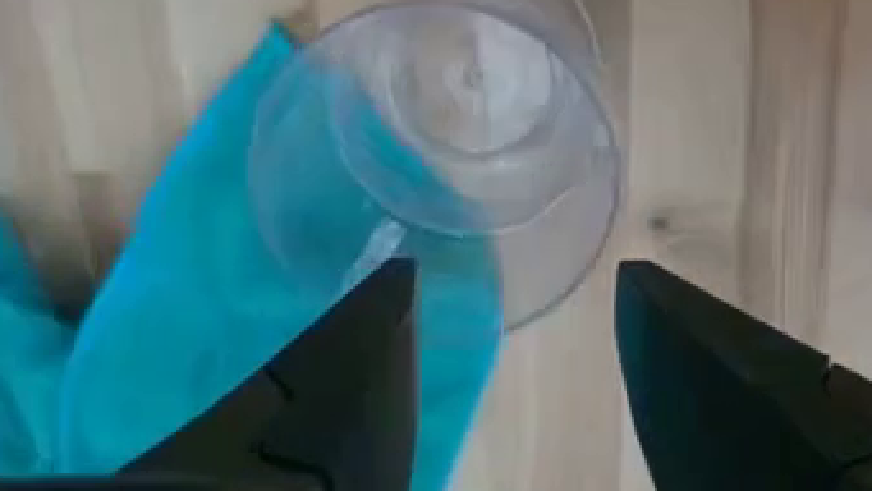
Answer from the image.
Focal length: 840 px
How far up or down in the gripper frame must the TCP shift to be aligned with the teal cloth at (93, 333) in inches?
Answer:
Seen from the wrist camera, the teal cloth at (93, 333) sits off the gripper axis vertically, at 3.4 in down.
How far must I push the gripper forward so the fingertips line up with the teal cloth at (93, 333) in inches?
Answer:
The approach depth from the fingertips to the teal cloth at (93, 333) is about 4.8 in.
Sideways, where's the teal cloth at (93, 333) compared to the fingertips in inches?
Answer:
I need to move sideways to line up with the teal cloth at (93, 333), and the move is 4.8 in left.
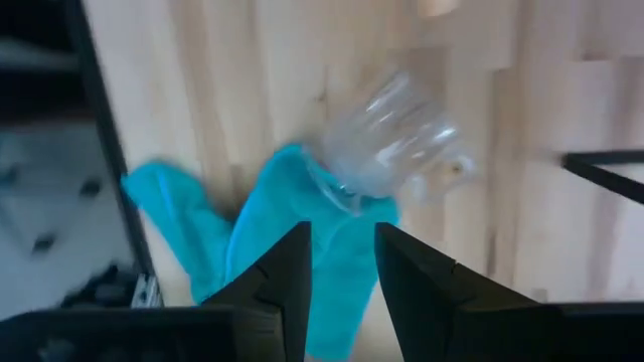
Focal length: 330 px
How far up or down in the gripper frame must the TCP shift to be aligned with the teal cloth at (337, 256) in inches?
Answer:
Seen from the wrist camera, the teal cloth at (337, 256) sits off the gripper axis vertically, at 4.3 in down.
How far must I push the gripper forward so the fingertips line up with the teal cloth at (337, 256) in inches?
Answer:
The approach depth from the fingertips to the teal cloth at (337, 256) is about 5.9 in.
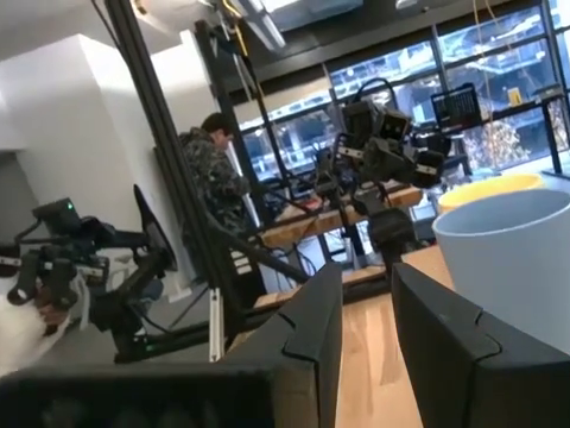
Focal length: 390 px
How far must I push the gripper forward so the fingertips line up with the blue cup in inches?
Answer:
The approach depth from the fingertips to the blue cup is about 2.9 in.
